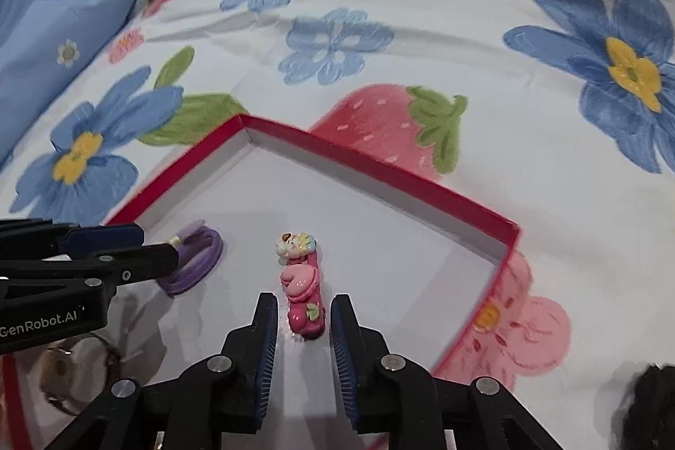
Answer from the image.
Input: how wide the pink cartoon hair clip is (inches)? Format: JSON
Output: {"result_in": 0.7}
